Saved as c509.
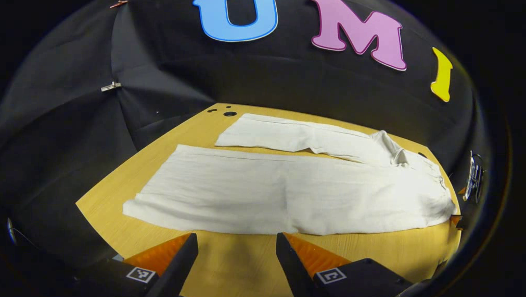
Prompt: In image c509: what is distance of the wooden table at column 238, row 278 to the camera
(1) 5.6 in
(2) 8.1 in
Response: 1

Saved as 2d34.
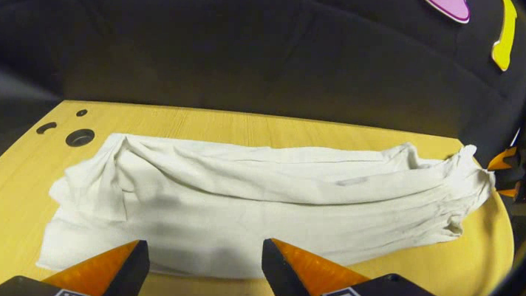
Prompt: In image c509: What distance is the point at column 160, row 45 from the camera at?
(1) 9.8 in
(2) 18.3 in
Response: 2

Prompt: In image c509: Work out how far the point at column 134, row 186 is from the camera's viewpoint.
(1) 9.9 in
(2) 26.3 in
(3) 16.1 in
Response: 1

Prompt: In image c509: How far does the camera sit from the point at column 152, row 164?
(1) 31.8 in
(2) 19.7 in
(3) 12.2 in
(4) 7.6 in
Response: 3

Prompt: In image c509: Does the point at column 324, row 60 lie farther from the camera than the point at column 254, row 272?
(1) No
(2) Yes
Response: 2

